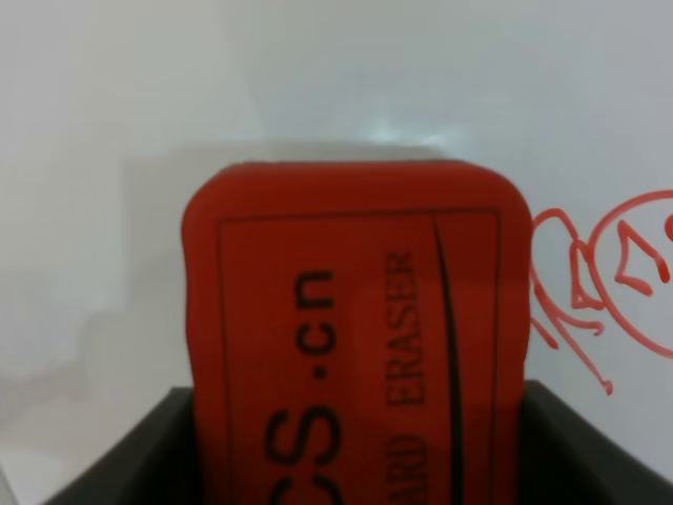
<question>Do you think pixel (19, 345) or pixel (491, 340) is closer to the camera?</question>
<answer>Pixel (491, 340)</answer>
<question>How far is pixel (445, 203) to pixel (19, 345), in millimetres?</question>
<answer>162mm</answer>
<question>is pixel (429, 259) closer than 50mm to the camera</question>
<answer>No</answer>
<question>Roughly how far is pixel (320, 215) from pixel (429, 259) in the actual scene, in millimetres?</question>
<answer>18mm</answer>
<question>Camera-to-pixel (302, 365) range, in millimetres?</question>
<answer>100mm</answer>
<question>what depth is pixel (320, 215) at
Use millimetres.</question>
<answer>97mm</answer>
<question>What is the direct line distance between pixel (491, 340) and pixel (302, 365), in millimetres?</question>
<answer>30mm</answer>
